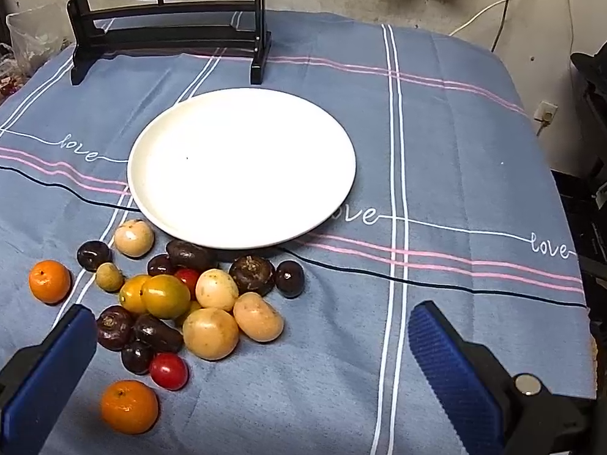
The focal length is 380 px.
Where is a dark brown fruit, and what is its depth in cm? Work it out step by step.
Location: (290, 281)
Opposite edges: (290, 260), (290, 298)
Size in pixels = 298 − 260 = 38 px
True size ≈ 3.5 cm
Depth = focal length × true size ÷ size in pixels = 380 × 3.5 ÷ 38 = 35.0 cm
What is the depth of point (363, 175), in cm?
42.7
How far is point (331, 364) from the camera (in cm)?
28.8
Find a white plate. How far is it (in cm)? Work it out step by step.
Location: (233, 167)
Opposite edges: (128, 168), (355, 168)
Size in pixels = 355 − 128 = 227 px
True size ≈ 25.7 cm
Depth = focal length × true size ÷ size in pixels = 380 × 25.7 ÷ 227 = 43.0 cm
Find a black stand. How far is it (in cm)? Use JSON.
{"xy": [93, 43], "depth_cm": 64.1}
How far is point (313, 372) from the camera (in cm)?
28.5
